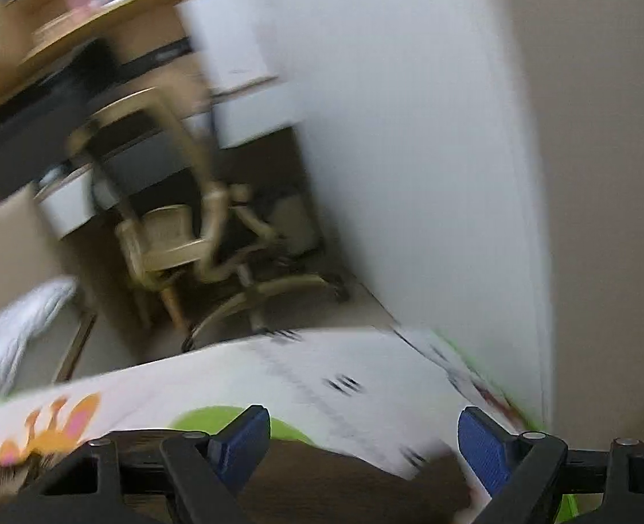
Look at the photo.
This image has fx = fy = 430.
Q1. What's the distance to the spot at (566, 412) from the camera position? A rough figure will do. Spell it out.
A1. Fifty-three centimetres.

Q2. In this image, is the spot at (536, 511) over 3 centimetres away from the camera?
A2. Yes.

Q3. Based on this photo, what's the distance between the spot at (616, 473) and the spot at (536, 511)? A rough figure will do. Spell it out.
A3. Two centimetres.

